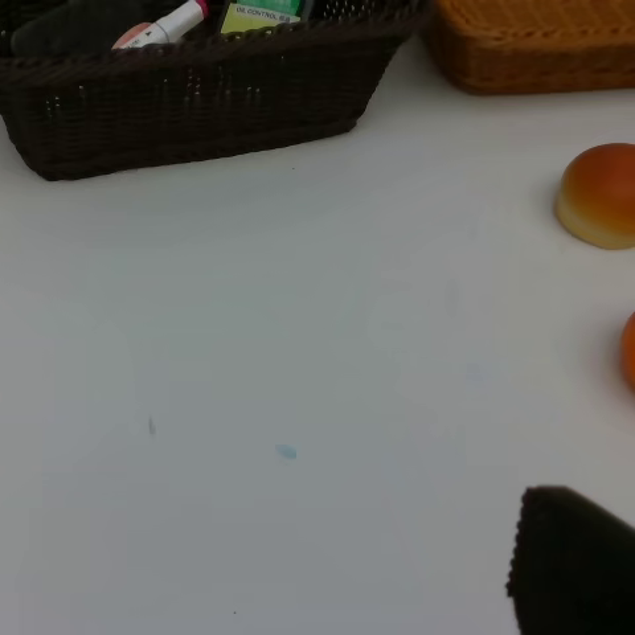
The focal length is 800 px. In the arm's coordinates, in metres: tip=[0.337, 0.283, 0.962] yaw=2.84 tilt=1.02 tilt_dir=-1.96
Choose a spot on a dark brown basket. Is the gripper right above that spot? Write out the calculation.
Dark brown basket: pixel (185, 106)
Spot straight below the gripper: below the picture
Gap right in the picture ≈ 0.008 m
Gap up in the picture ≈ 0.355 m
Picture right, in the arm's axes = (cos(yaw), sin(yaw)) = (cos(2.84), sin(2.84)) = (-0.955, 0.297)
Picture up, in the arm's axes = (-sin(yaw), cos(yaw)) = (-0.297, -0.955)
Move = gap right × picture right + gap up × picture up = 0.008 × (-0.955, 0.297) + 0.355 × (-0.297, -0.955) = (-0.113, -0.337) m
Goal = tip + move = (0.337, 0.283) + (-0.113, -0.337) = (0.224, -0.054) m
Distance to move = √((-0.113)² + (-0.337)²) = 0.355 m
Lined up (within 0.02 m)? 0.355 ≥ 0.02, so no
